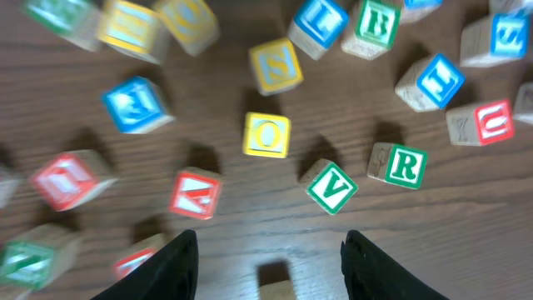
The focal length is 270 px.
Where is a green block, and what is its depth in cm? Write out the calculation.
Position in the image: (376, 28)
Opposite edges: (358, 17), (397, 28)
Size in pixels = sqrt((397 - 358)**2 + (28 - 17)**2) = 41 px
True size ~ 3.0 cm
Distance = focal length * true size / size in pixels = 270 * 3.0 / 41 = 19.8 cm
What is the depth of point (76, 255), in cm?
21.4
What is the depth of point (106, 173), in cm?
20.1
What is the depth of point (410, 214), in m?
0.24
